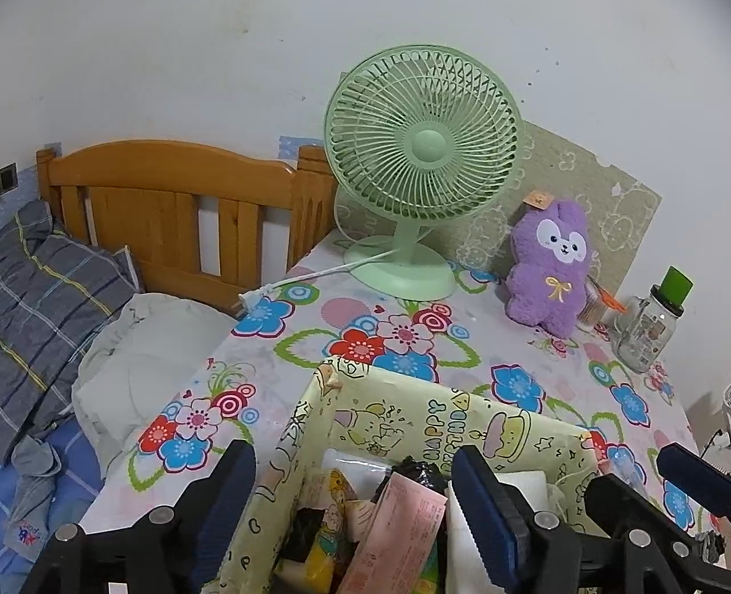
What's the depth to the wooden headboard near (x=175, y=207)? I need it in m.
About 0.670 m.
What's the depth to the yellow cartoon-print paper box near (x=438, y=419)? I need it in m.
About 0.210 m.
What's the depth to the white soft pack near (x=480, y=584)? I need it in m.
About 0.132 m.
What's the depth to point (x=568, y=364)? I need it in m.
About 0.435 m.
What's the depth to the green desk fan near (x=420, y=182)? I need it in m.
About 0.360 m.
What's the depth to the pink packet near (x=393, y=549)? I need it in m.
About 0.152 m.
